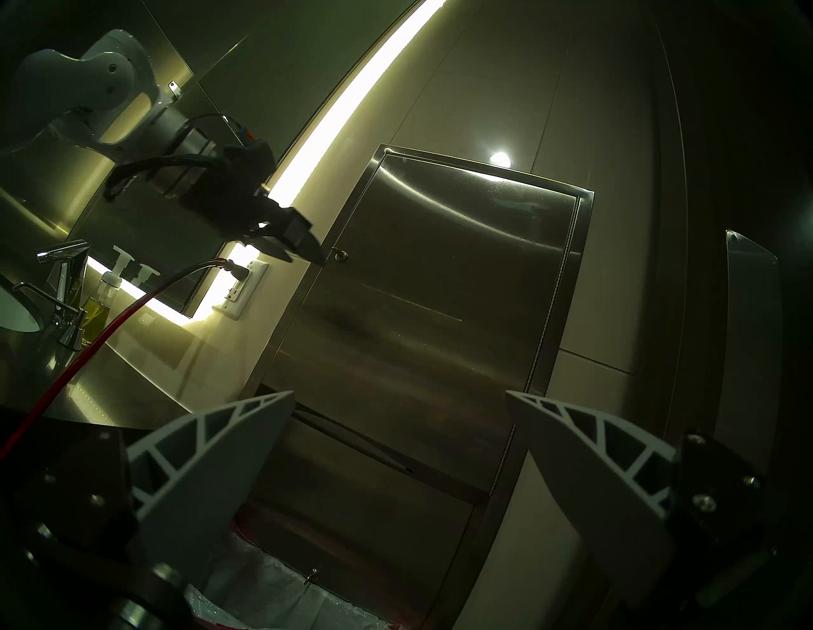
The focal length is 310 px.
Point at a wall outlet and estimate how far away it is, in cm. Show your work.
Position in the image: (238, 296)
Endpoints: (224, 314), (256, 259)
Apparent span = √((256 − 224)² + (314 − 259)²) = 64 px
Real span ≈ 12.0 cm
Depth = focal length × real span / apparent span = 310 × 12.0 / 64 = 58.1 cm
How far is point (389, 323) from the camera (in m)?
0.496
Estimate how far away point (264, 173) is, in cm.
34.0
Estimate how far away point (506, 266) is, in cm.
49.7
